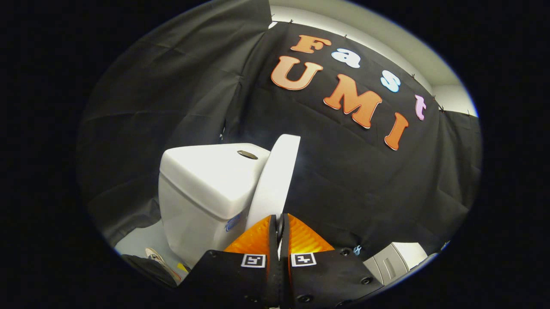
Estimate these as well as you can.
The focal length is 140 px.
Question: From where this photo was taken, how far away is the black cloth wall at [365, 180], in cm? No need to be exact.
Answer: It's 91 centimetres away.

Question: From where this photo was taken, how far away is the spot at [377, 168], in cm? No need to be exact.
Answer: It's 88 centimetres away.

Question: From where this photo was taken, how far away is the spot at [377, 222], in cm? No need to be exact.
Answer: It's 92 centimetres away.

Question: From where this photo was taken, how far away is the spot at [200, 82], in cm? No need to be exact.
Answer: It's 69 centimetres away.

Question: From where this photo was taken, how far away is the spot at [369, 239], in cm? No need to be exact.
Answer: It's 95 centimetres away.

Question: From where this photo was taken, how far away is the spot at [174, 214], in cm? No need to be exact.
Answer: It's 15 centimetres away.

